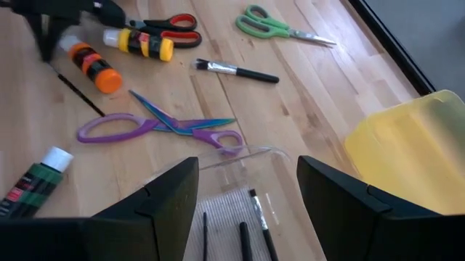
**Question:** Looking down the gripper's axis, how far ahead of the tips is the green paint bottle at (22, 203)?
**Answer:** approx. 102 millimeters

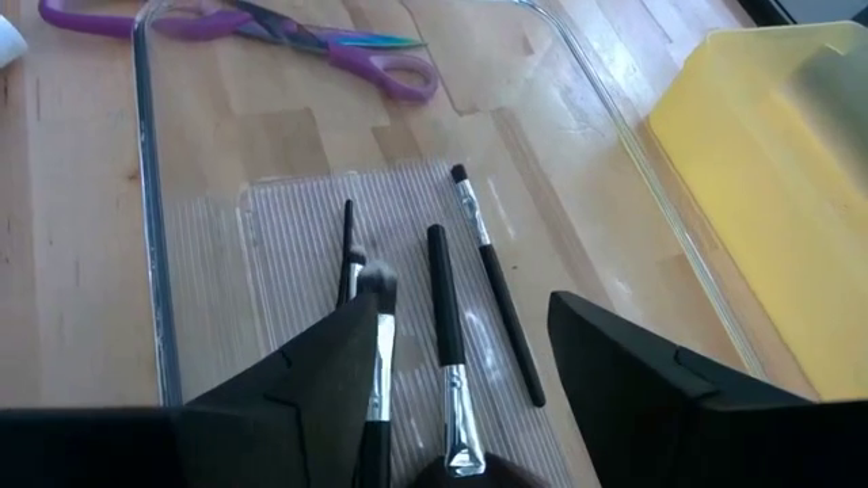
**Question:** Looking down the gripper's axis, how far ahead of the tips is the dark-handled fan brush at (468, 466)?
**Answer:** approx. 44 millimeters

